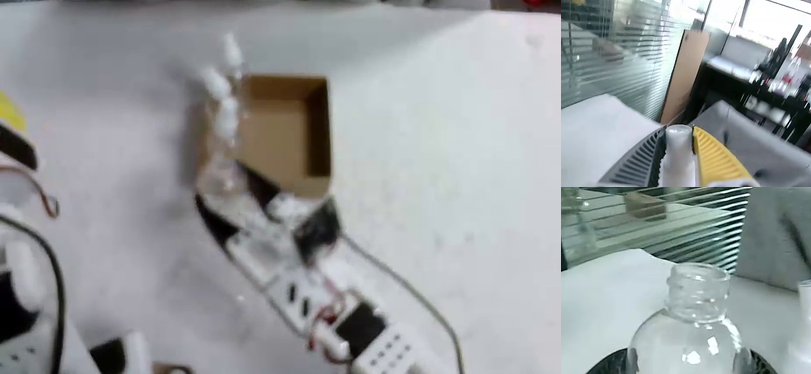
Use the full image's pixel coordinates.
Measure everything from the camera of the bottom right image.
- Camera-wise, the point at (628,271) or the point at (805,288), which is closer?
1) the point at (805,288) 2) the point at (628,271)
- 1
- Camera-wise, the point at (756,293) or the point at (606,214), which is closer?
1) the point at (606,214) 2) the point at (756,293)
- 2
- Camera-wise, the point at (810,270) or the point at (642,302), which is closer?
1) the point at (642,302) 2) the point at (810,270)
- 2
